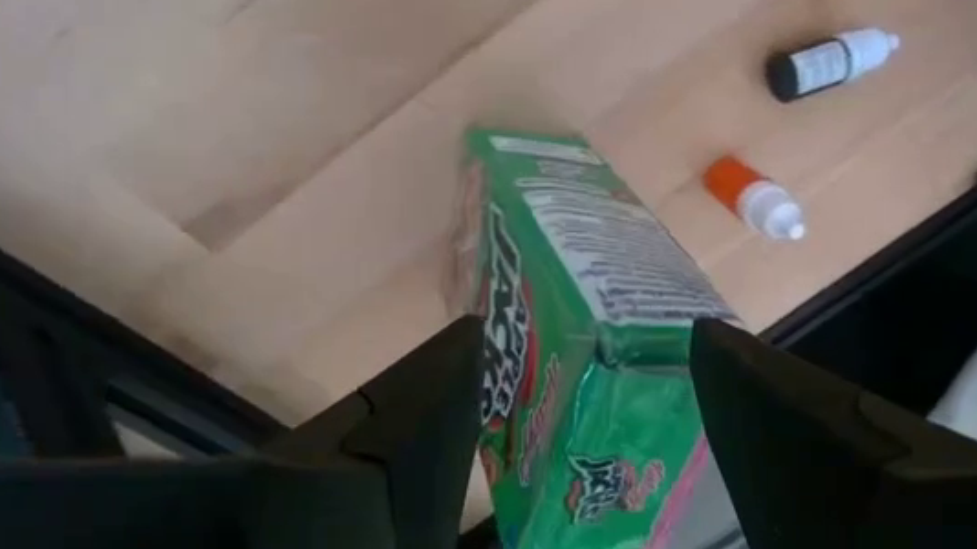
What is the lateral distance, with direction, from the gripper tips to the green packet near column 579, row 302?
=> Estimate: 0.2 centimetres left.
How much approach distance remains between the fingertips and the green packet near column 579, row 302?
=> 1.0 centimetres from the fingertips.
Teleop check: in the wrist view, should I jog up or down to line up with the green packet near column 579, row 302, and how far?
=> Approximately 0.5 centimetres up.
